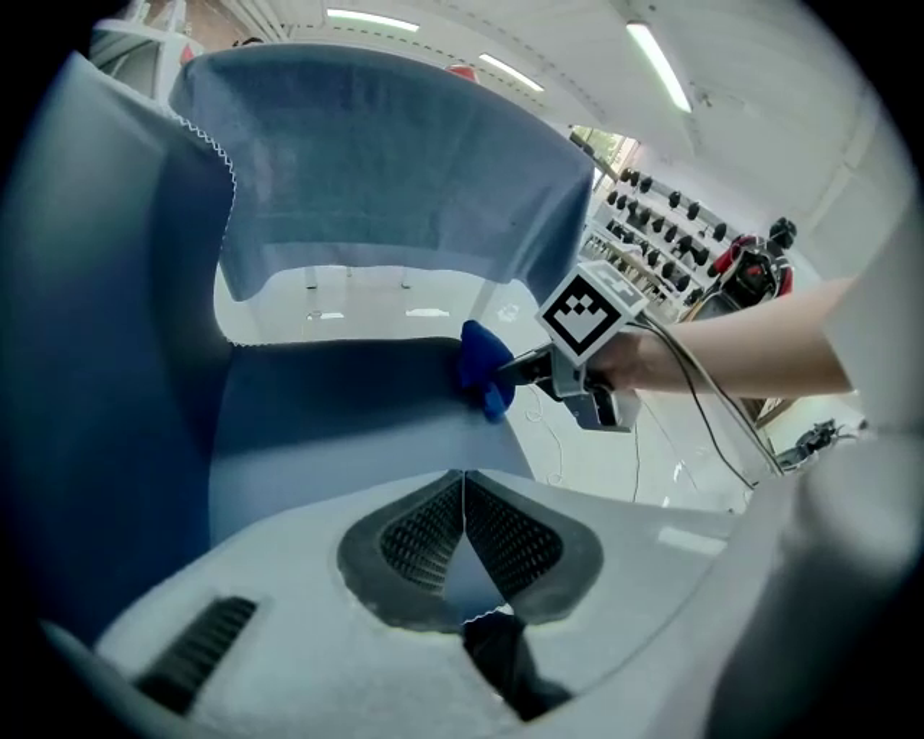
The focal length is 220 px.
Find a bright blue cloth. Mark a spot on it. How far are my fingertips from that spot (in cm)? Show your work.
Where the fingertips would meet: pixel (477, 467), depth ≈ 11.0 cm
Bright blue cloth: pixel (482, 355), depth ≈ 30.7 cm
Forward = object depth - fingertip depth = 30.7 - 11.0 = 19.7 cm
Right of the fingertips ≈ 2.1 cm
Down from the fingertips ≈ -7.0 cm
Straight-line distance = sqrt(forward^2 + right^2 + down^2) = sqrt(19.7^2 + 2.1^2 + (-7.0)^2) = 21.0 cm
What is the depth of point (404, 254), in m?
0.33
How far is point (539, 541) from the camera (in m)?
0.06
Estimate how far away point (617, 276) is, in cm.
17.7
